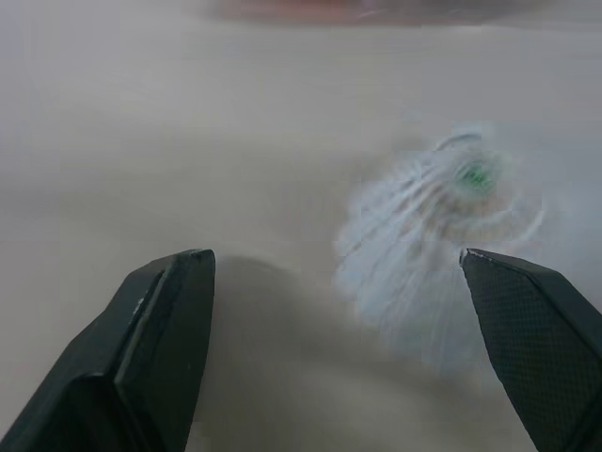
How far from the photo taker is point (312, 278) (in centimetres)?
10.5

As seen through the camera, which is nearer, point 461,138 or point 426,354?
point 426,354

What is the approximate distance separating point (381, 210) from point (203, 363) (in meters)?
0.070

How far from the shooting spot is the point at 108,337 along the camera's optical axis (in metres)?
0.058

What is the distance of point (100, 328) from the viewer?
0.061 m

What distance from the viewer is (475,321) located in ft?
0.329

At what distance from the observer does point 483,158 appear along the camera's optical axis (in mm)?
129

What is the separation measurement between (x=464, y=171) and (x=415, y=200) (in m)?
0.022

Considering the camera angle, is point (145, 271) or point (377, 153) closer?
point (145, 271)

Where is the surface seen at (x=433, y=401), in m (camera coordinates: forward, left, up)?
(0.087, -0.031, -0.042)

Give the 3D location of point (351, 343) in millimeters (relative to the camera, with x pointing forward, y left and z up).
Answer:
(96, -13, -31)

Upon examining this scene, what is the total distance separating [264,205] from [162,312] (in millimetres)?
55

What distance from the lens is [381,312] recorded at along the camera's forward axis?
0.330 feet

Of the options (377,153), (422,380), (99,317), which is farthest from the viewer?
(377,153)

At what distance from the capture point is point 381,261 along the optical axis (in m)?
0.109

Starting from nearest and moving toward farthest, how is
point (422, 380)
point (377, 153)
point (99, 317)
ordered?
point (99, 317) < point (422, 380) < point (377, 153)

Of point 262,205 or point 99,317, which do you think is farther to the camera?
point 262,205

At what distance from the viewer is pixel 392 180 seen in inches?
4.93

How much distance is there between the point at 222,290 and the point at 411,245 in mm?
57

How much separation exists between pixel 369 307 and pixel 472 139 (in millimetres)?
77

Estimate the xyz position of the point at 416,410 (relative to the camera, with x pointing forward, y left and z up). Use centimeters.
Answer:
(8.5, -2.6, -4.3)

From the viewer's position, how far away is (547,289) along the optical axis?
0.069 meters
